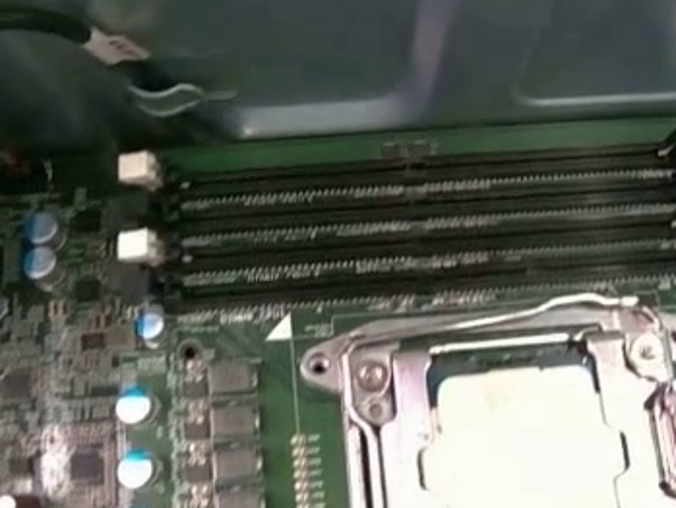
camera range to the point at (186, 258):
200 mm.
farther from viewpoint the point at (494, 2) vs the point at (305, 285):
The point at (305, 285).
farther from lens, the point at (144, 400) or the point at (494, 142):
The point at (494, 142).
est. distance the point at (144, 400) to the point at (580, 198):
125 mm.
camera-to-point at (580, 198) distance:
207 mm.
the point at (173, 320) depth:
199 mm.
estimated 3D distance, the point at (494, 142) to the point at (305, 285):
67 mm.
